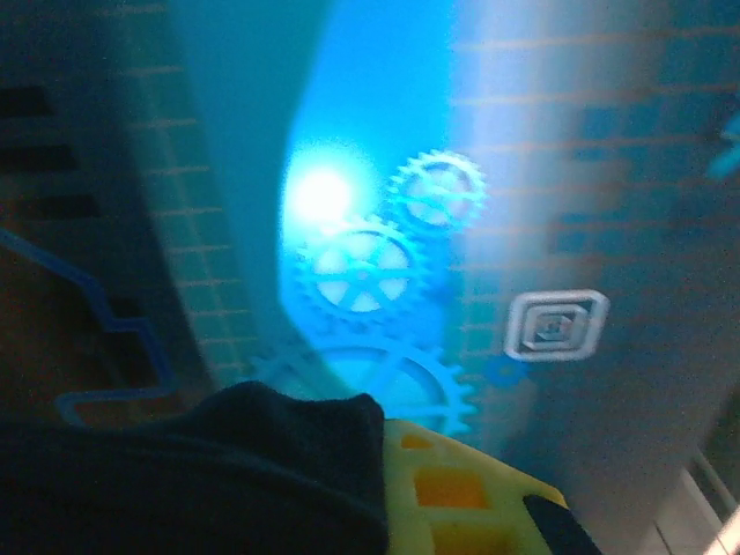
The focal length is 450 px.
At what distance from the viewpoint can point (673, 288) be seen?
43.5 centimetres

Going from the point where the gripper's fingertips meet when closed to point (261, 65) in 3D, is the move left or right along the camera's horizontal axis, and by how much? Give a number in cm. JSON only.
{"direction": "left", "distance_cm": 7.9}

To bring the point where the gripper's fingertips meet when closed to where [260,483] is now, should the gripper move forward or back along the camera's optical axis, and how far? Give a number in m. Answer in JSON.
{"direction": "back", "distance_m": 0.028}

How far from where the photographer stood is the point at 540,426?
559 mm

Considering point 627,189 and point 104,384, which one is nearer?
point 627,189

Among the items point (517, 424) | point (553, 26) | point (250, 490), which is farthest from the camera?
point (517, 424)

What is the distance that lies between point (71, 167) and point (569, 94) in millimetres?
394

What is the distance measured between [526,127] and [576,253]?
0.440 ft

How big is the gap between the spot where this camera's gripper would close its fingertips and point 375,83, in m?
0.29

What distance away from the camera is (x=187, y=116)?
0.34 meters

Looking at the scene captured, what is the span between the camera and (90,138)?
34.7 centimetres

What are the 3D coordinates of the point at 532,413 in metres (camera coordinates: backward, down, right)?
(-0.544, 0.166, 0.197)

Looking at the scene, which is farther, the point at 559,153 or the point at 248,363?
the point at 248,363

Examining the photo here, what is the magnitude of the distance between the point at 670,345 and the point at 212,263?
48.1 cm

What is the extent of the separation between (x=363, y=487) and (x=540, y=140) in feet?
1.14

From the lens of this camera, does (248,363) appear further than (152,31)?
Yes

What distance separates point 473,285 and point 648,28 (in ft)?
0.78

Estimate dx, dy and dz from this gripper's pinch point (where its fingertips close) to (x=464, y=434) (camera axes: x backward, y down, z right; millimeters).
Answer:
(-475, 165, 118)

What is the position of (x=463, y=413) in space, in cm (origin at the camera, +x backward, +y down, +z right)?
(-54.4, 16.5, 11.3)

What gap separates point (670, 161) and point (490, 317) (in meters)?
0.20

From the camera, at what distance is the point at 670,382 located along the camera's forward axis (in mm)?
512

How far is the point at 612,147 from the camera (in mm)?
355

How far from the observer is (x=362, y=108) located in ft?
1.11

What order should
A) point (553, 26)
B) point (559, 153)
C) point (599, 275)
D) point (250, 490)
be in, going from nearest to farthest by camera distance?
point (250, 490) < point (553, 26) < point (559, 153) < point (599, 275)

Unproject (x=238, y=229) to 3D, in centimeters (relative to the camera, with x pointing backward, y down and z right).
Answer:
(-39.8, -4.2, -11.6)

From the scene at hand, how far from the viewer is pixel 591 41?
1.023 feet

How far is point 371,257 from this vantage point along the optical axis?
41.6 centimetres
